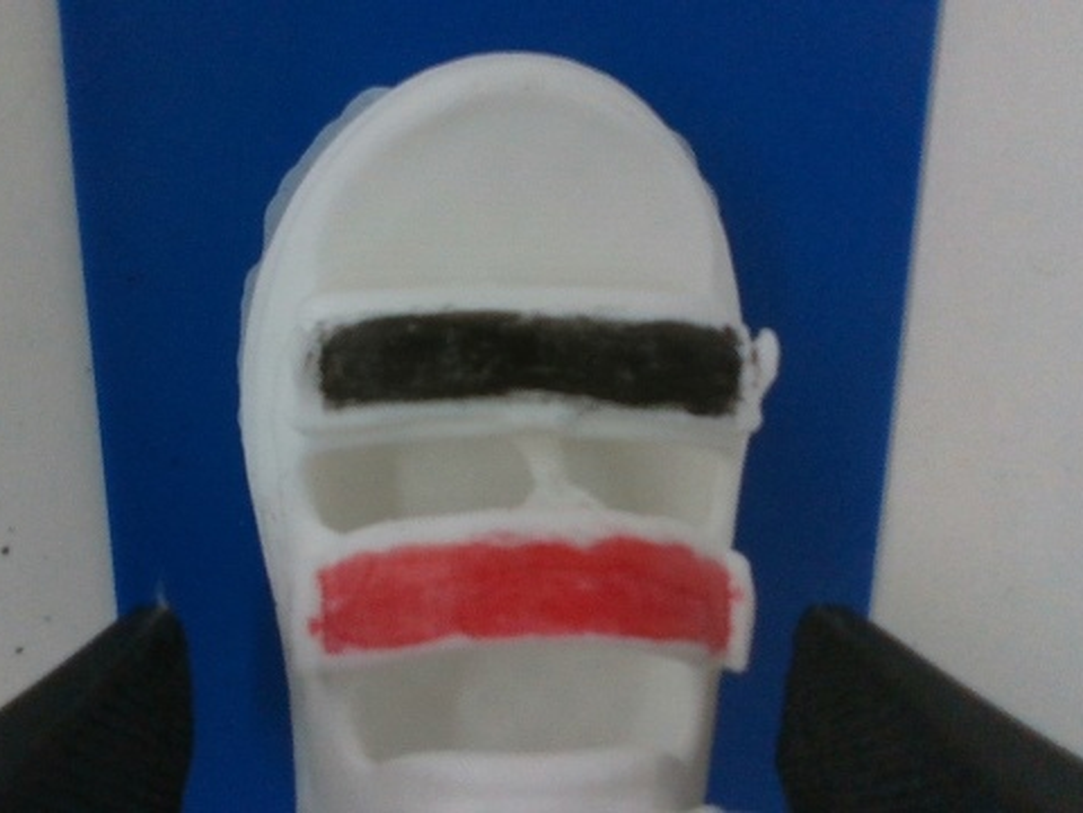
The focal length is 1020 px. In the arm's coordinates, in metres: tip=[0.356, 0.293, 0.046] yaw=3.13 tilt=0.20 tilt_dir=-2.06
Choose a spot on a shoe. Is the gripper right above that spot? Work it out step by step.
Shoe: pixel (504, 488)
Spot straight below the gripper: (495, 676)
Offset right in the image ≈ 0.000 m
Offset up in the image ≈ 0.025 m
Image right, in the arm's axes = (cos(yaw), sin(yaw)) = (cos(3.13), sin(3.13)) = (-1.000, 0.012)
Image up, in the arm's axes = (-sin(yaw), cos(yaw)) = (-0.012, -1.000)
Move = offset right · image right + offset up · image up = 0.000 · (-1.000, 0.012) + 0.025 · (-0.012, -1.000) = (0.000, -0.025) m
Target = tip + move = (0.356, 0.293) + (0.000, -0.025) = (0.356, 0.268) m
Length of the move = √(0.000² + (-0.025)²) = 0.025 m
Lined up (within 0.02 m)? 0.025 ≥ 0.02, so no
